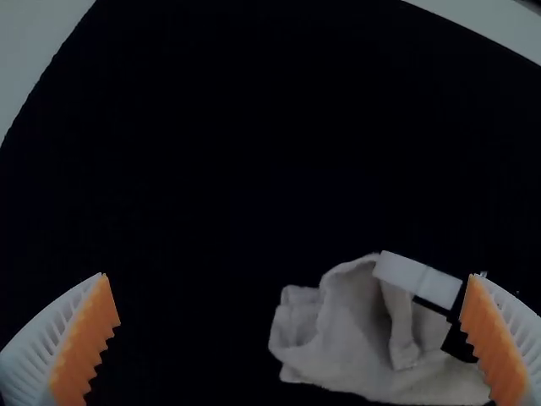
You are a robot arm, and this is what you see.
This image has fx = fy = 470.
Looking at this photo, what's the depth of the surface at [435, 16]?
(A) 27 inches
(B) 45 inches
Answer: A
Depth estimate for the surface at [33, 75], please.
(A) 82 inches
(B) 48 inches
(C) 17 inches
(D) 28 inches
Answer: C
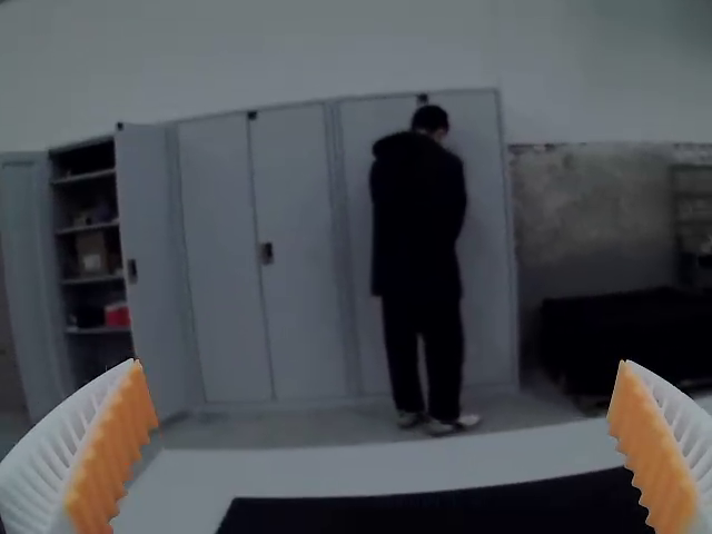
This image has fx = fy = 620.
Looking at this photo, what's the depth of the surface at [162, 468]?
(A) 10 inches
(B) 20 inches
(C) 81 inches
(D) 41 inches
Answer: D
Depth estimate for the surface at [61, 77], please.
(A) 146 inches
(B) 221 inches
Answer: A
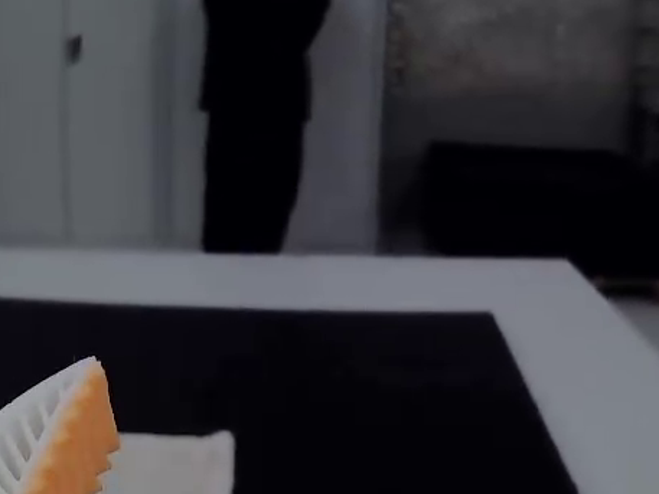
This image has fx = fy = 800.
Looking at this photo, what's the depth of the surface at [81, 166]?
(A) 311 inches
(B) 146 inches
(C) 213 inches
Answer: B
Depth estimate for the surface at [480, 88], please.
(A) 161 inches
(B) 352 inches
Answer: A
